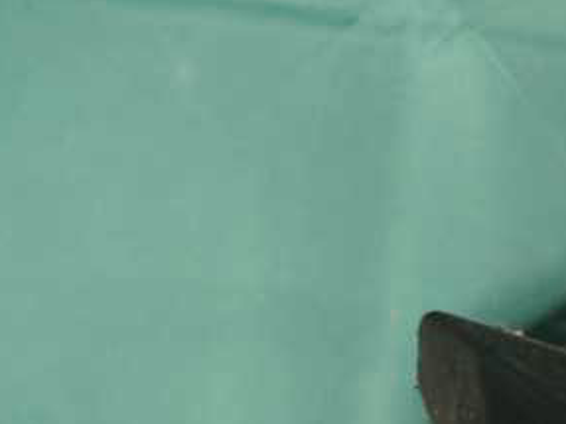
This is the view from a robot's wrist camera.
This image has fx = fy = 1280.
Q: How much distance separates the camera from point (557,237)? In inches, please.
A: 15.3 in
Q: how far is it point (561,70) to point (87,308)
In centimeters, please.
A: 15.5 cm
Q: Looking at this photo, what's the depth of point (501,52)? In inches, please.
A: 14.7 in
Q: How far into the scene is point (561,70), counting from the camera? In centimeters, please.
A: 37.5 cm
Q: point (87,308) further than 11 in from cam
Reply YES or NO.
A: YES
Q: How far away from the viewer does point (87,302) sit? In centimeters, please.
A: 38.4 cm
